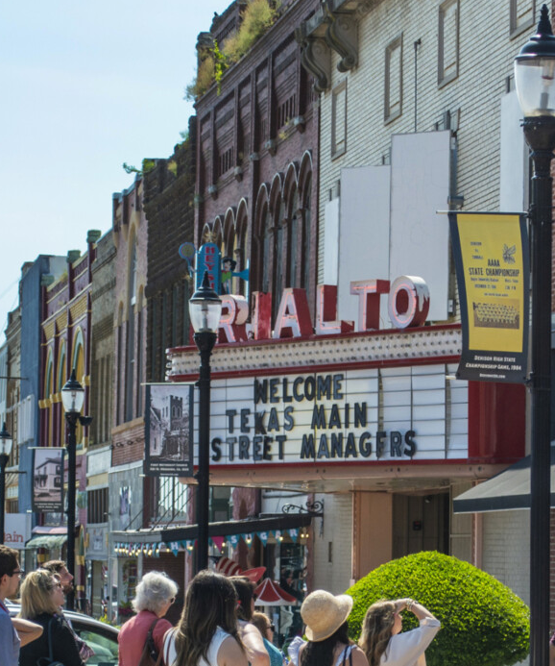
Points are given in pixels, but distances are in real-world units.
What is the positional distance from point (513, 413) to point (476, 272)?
7.37m

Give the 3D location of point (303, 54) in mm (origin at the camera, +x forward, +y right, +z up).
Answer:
(31324, 485, 5069)

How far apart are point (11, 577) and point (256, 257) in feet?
86.9

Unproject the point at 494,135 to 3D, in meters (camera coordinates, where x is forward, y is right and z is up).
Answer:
(23.22, 2.94, 2.67)

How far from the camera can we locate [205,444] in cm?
1927

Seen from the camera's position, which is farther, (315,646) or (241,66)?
(241,66)

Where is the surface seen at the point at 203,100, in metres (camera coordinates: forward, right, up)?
(41.78, -1.80, 5.64)

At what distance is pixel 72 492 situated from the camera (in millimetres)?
30648

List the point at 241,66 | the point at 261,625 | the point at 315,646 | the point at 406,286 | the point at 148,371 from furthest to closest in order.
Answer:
the point at 148,371 → the point at 241,66 → the point at 406,286 → the point at 261,625 → the point at 315,646

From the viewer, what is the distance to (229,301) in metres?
27.6

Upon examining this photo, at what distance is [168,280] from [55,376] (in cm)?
2368

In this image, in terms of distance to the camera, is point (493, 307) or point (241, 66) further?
point (241, 66)

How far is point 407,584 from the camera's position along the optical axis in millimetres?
13644

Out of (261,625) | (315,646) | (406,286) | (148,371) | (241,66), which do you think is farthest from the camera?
(148,371)

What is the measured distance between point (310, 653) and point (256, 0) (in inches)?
1161

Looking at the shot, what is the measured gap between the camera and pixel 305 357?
79.0 feet

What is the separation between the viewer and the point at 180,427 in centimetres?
2960

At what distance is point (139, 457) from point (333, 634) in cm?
3667

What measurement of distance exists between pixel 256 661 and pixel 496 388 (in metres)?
12.4

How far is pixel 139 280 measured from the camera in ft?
159

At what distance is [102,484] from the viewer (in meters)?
52.2

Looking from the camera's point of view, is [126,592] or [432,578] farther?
[126,592]

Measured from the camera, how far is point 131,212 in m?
50.1
